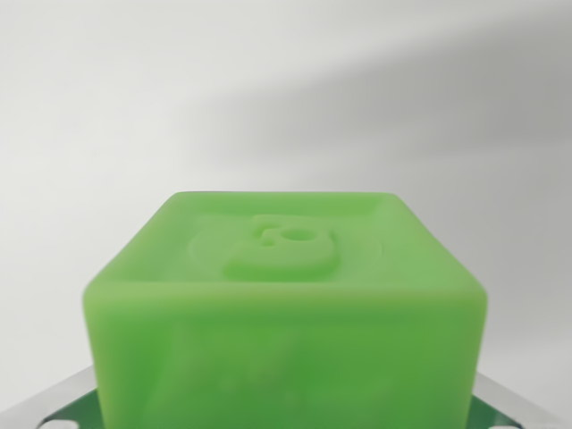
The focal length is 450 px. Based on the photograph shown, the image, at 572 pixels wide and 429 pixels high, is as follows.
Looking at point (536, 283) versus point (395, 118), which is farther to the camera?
point (536, 283)

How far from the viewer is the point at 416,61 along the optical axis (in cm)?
26.8

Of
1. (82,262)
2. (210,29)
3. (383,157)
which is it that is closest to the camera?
(210,29)

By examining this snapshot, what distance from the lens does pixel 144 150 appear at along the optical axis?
28.5 cm

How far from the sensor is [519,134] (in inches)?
11.04

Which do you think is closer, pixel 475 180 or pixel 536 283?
pixel 475 180

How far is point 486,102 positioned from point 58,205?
0.909 feet

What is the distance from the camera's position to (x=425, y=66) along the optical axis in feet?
0.883

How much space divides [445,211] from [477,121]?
0.192 ft

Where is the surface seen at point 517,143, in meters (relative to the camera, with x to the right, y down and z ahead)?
(0.139, -0.045, 0.282)

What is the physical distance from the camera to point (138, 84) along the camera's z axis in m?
0.274

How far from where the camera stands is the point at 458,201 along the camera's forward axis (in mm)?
293

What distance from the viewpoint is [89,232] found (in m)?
0.302

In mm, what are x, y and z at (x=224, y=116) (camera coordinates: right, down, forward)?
(-42, -61, 279)

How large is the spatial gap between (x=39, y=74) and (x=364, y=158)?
0.665 ft

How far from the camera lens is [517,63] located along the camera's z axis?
10.57 inches

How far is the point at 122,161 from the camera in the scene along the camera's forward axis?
0.287m

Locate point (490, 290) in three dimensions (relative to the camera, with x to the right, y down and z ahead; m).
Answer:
(0.135, 0.051, 0.312)

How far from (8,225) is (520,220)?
0.336 m

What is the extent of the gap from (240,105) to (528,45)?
6.78 inches

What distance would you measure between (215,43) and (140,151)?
0.081 meters

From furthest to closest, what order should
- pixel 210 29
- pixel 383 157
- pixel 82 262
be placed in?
1. pixel 82 262
2. pixel 383 157
3. pixel 210 29
